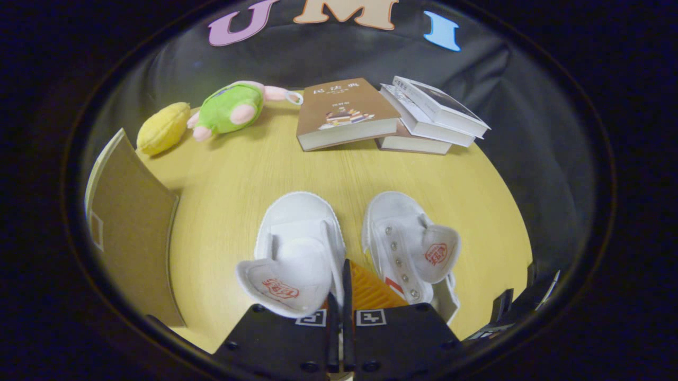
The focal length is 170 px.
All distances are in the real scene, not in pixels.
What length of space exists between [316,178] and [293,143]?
100 millimetres

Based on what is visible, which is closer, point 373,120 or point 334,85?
point 373,120

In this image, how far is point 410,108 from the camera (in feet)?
0.947

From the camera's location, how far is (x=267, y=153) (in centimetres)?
27.2

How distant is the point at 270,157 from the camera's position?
267mm

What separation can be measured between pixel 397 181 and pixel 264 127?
291mm

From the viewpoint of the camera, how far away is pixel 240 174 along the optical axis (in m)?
0.243

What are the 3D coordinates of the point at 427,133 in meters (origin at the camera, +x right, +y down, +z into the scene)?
(0.159, -0.138, 0.280)

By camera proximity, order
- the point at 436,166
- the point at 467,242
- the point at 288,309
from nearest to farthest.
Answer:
the point at 288,309 → the point at 467,242 → the point at 436,166

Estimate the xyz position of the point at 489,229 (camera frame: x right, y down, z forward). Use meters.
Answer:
(0.279, 0.071, 0.238)

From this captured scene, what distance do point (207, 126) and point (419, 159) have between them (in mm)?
412

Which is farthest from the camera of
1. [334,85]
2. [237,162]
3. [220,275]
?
[334,85]

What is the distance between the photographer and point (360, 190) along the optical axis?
9.94 inches

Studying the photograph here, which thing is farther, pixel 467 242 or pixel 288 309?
pixel 467 242

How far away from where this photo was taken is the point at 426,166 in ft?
0.975

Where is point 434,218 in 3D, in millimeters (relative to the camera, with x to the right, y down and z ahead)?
(141, 38, 239)

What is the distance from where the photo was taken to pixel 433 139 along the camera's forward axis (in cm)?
28.9

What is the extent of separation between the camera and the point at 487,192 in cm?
28.3

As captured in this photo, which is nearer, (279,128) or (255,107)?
(255,107)

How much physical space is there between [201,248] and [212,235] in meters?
0.032

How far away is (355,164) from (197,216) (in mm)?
275

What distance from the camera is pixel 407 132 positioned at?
0.286 m

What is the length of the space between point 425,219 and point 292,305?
14.9cm
